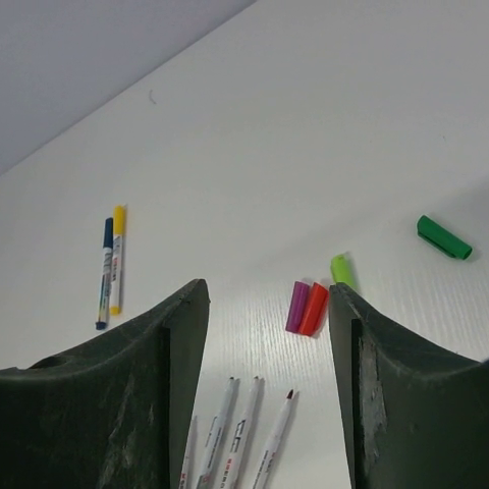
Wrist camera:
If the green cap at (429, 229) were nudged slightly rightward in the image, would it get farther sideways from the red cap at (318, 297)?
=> yes
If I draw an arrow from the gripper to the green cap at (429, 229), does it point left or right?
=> right
